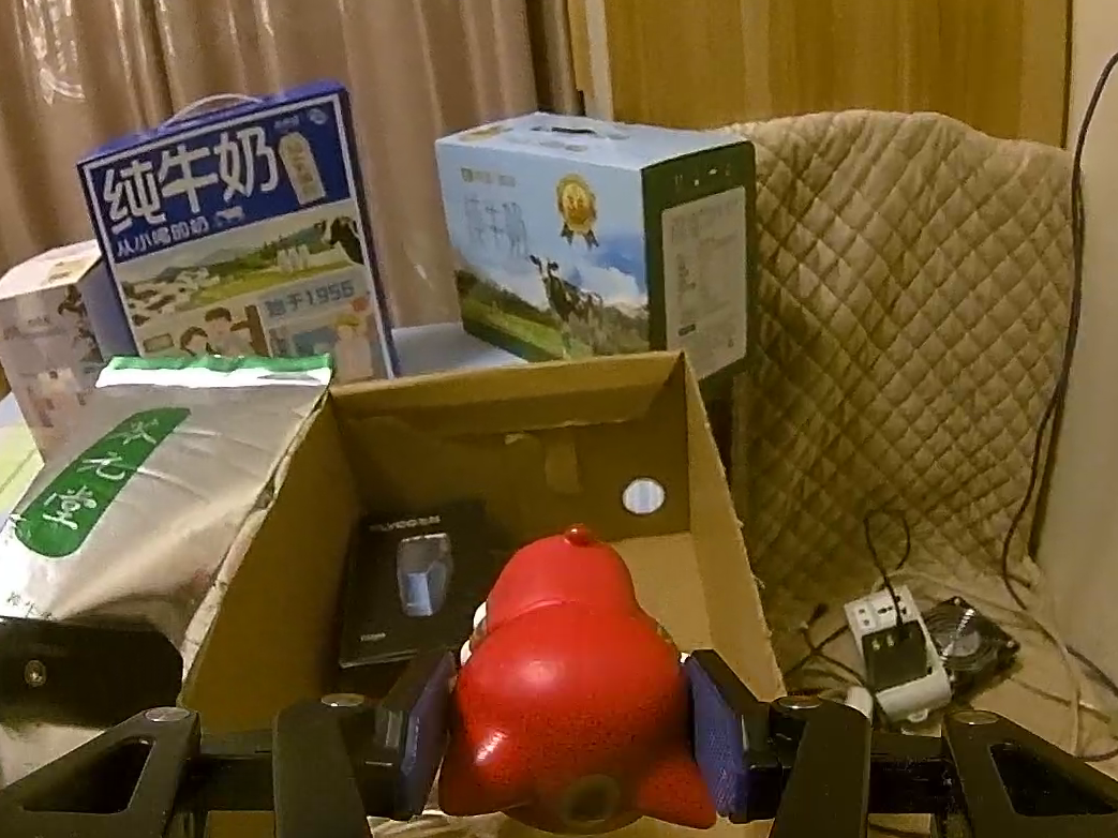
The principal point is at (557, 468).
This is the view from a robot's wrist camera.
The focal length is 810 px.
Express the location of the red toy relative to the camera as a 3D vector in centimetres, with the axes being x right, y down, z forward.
(0.1, 3.4, 11.9)
